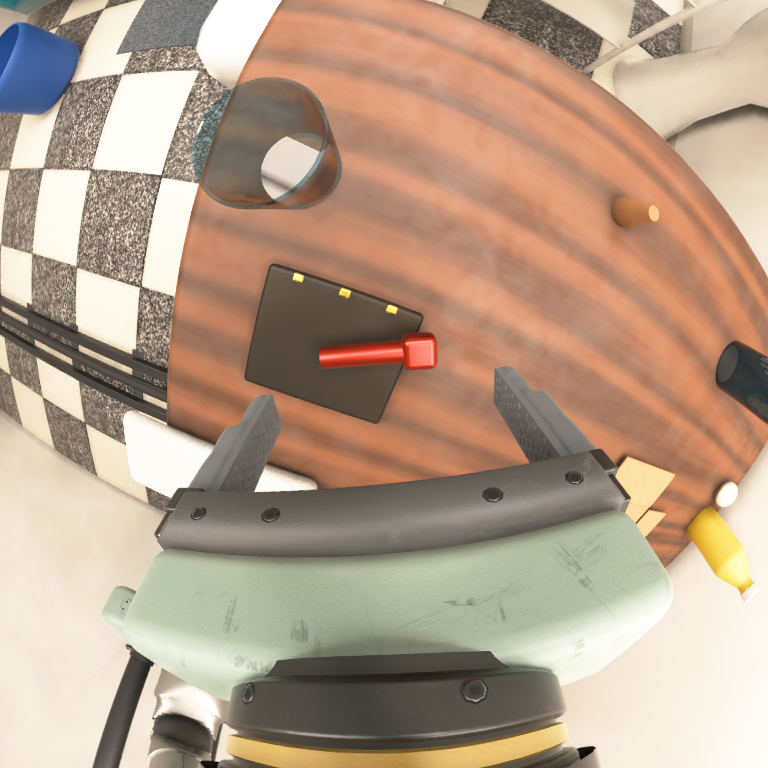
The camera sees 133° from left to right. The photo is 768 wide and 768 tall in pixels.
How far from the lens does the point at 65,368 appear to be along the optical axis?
1036mm

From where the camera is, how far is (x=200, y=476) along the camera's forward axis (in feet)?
0.34

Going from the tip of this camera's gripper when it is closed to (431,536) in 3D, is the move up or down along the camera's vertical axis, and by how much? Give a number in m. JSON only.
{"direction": "down", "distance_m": 0.023}

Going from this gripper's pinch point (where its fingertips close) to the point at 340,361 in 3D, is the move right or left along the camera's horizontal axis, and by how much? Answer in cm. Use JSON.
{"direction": "left", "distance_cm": 3.0}

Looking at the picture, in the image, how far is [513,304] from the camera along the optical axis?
0.774 feet

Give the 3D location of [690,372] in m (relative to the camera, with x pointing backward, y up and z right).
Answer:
(-0.257, 0.013, 0.340)

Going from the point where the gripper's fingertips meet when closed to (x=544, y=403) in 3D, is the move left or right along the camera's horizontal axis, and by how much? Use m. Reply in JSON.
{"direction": "right", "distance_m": 0.063}

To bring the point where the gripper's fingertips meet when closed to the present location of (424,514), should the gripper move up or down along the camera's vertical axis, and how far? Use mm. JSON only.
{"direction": "down", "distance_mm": 20}

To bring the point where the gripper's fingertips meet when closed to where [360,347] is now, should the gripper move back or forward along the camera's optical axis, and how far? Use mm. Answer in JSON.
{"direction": "forward", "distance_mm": 59}

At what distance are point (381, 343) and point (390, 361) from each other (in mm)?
14

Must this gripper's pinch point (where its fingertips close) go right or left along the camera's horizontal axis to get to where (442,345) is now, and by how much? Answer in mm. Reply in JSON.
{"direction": "right", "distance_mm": 45}

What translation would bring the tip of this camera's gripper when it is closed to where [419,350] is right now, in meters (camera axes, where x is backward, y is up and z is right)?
(-0.054, 0.029, 0.023)

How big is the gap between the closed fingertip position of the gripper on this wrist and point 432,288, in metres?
0.11

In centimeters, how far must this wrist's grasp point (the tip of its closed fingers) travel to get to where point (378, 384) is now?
9.4

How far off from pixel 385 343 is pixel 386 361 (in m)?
0.01

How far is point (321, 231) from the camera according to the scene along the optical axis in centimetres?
21.4

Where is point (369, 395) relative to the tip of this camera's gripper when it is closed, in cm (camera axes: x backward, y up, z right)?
(-9.8, -0.2, -1.2)

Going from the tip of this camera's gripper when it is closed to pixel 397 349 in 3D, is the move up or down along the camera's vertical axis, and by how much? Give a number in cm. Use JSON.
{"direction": "up", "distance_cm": 3.0}

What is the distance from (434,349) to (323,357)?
7.5cm

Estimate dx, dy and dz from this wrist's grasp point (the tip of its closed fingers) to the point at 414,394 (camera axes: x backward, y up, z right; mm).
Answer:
(-106, -1, 25)
